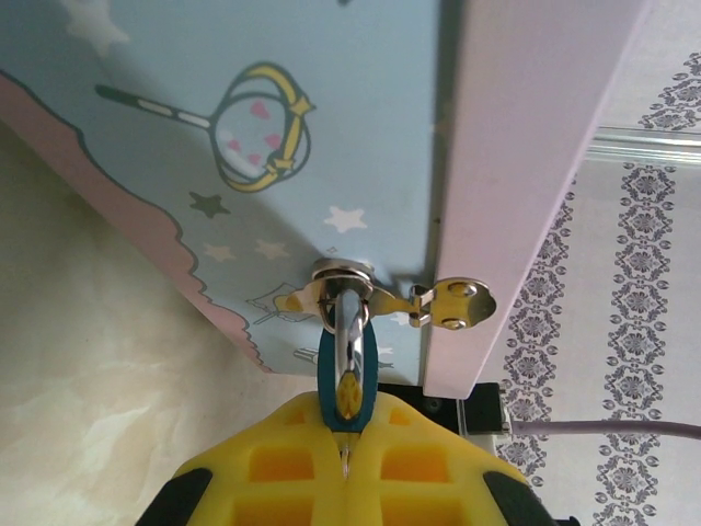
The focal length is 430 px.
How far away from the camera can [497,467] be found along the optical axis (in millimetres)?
65

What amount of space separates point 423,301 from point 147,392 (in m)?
0.089

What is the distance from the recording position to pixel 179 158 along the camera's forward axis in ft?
0.192

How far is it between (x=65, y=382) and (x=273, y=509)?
0.065m

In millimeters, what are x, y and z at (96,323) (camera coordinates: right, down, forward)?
(-59, 14, 103)

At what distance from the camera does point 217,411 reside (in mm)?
167

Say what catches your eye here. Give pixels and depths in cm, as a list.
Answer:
- teal padlock (348, 378): 7.0 cm
- patterned wall (646, 329): 59.2 cm
- hasp (438, 301): 8.2 cm

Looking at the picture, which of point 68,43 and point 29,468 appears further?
point 29,468

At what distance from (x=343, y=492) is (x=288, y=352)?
0.222 feet

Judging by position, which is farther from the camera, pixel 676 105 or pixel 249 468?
pixel 676 105

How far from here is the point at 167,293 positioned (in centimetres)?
12.7

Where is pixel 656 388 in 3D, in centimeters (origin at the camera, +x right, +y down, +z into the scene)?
(42.1, 16.4, 57.2)

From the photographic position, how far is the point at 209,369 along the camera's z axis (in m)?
0.156

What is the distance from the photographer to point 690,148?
61.8 cm

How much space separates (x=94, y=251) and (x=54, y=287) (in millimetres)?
13

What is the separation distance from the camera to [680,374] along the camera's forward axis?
57.0cm

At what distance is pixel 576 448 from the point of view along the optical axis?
1.886ft

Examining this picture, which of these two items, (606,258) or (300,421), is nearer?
(300,421)
